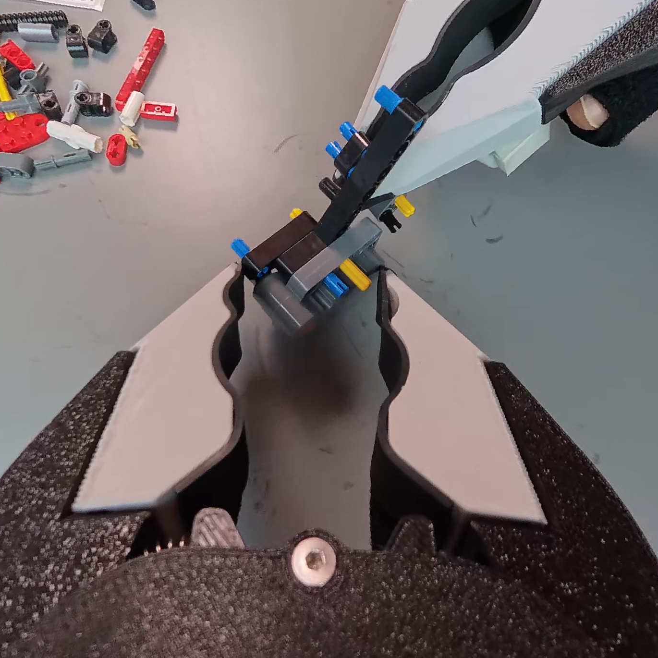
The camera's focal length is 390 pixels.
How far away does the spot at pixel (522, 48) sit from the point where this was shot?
around 11.2 cm
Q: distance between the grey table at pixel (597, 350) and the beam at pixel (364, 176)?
around 13.8 cm
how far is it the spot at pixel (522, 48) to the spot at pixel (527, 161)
around 10.7 cm
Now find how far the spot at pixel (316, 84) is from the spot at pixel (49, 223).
around 15.2 cm
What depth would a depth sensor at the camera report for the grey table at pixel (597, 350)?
around 18.1 cm
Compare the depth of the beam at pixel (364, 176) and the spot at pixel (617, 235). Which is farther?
the spot at pixel (617, 235)
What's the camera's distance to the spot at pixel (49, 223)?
around 16.4 cm
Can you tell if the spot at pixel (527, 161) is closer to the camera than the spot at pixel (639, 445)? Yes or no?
no
